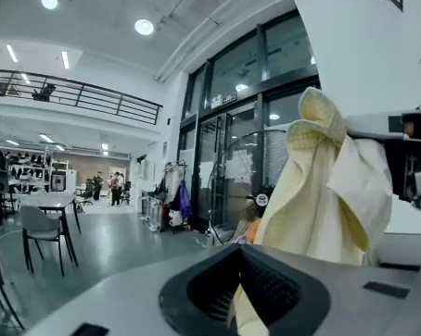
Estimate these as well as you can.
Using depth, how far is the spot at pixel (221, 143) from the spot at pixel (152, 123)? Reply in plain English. Taking depth into account, the spot at pixel (221, 143) and the spot at pixel (152, 123) are 11.6 ft apart.
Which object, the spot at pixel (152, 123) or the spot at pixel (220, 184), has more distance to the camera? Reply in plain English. Looking at the spot at pixel (152, 123) and the spot at pixel (220, 184), the one further back is the spot at pixel (152, 123).
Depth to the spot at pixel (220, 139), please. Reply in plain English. The camera depth at the spot at pixel (220, 139) is 8.9 ft.
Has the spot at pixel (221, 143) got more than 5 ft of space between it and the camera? yes
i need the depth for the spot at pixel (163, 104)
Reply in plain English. Measured from the camera, the spot at pixel (163, 104) is 16.9 ft away.
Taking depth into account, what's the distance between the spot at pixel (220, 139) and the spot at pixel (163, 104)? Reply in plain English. Straight-line distance, the spot at pixel (220, 139) to the spot at pixel (163, 104): 12.0 ft.
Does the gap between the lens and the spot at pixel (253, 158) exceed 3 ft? yes
